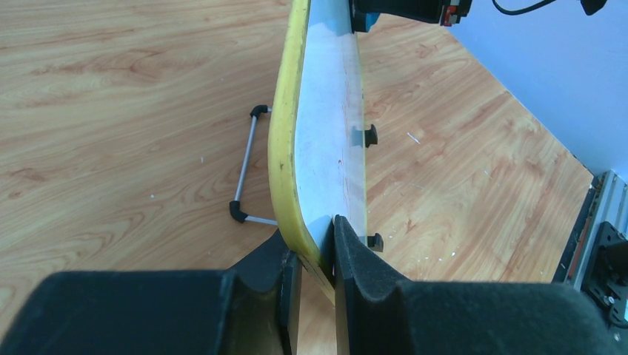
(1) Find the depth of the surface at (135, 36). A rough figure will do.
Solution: Approximately 0.38 meters.
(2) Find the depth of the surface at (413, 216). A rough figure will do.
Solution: Approximately 0.43 meters.
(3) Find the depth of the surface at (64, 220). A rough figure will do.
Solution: Approximately 0.26 meters.
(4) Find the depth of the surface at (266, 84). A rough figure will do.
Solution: Approximately 0.43 meters.
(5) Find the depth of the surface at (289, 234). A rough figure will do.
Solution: Approximately 0.09 meters.
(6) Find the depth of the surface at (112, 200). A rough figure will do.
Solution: Approximately 0.29 meters.
